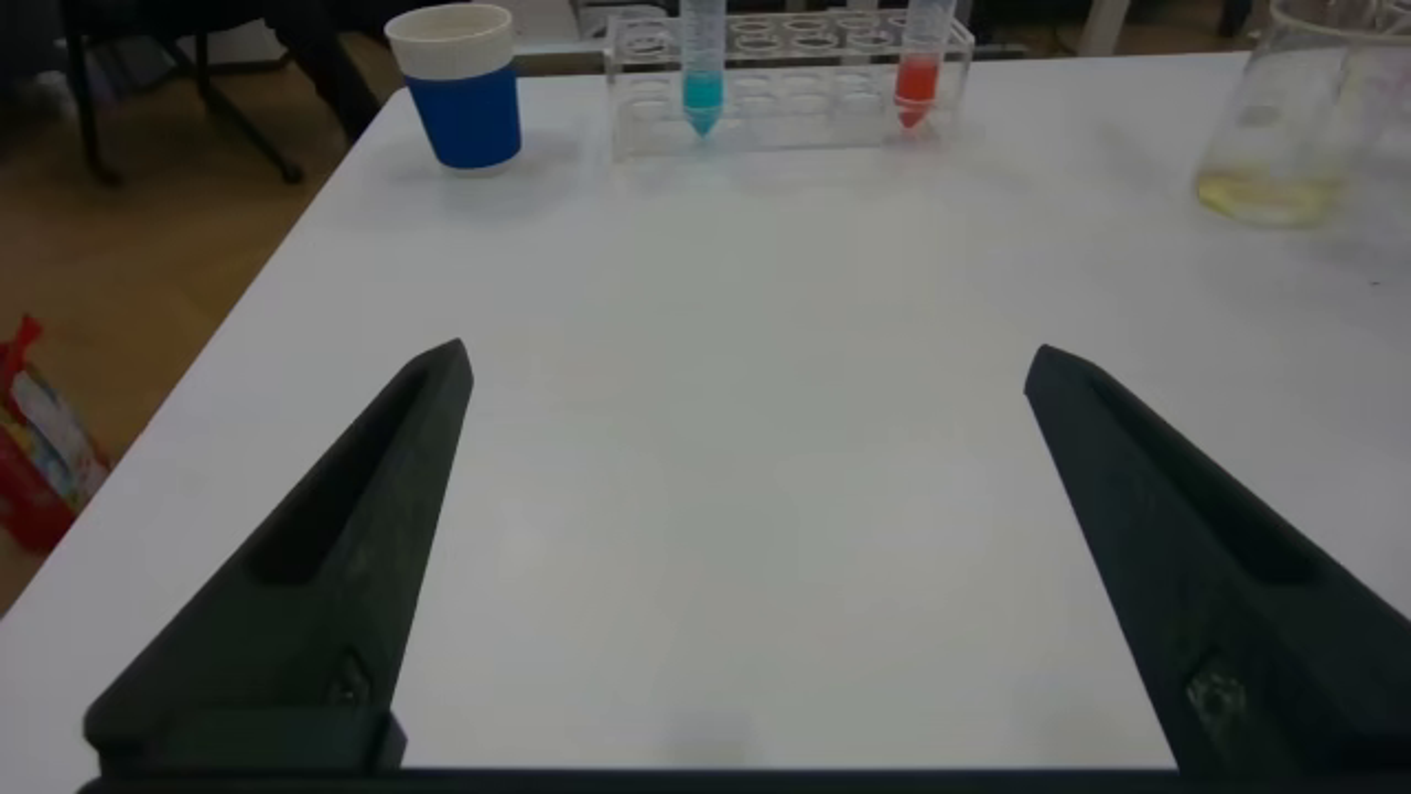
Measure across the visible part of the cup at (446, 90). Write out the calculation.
Actual size ≈ 6.4 cm
Opposite edges: (410, 93), (514, 85)
Apparent size = √((514 − 410)² + (93 − 85)²) = 104 px
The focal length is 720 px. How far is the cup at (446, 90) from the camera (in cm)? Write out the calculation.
Depth = focal length × actual size ÷ apparent size = 720 × 6.4 ÷ 104 = 44.3 cm
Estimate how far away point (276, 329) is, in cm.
37.2
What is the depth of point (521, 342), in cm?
36.0
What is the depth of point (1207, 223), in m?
0.429
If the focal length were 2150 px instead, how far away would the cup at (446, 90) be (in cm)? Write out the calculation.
Depth = focal length × actual size ÷ apparent size = 2150 × 6.4 ÷ 104 = 132.3 cm
